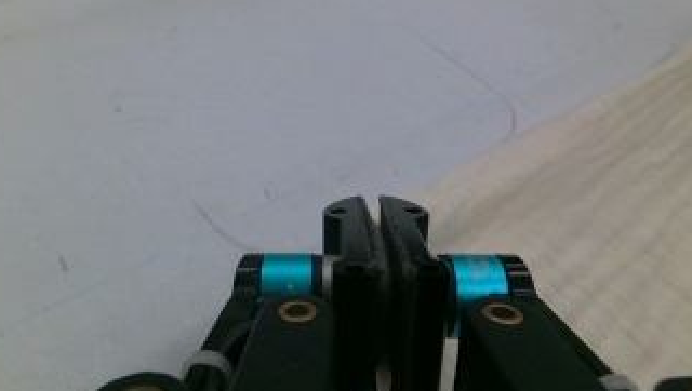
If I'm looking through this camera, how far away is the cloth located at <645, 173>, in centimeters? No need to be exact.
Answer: 20 cm.
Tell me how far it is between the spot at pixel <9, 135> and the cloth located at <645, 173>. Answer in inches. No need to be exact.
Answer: 10 in.
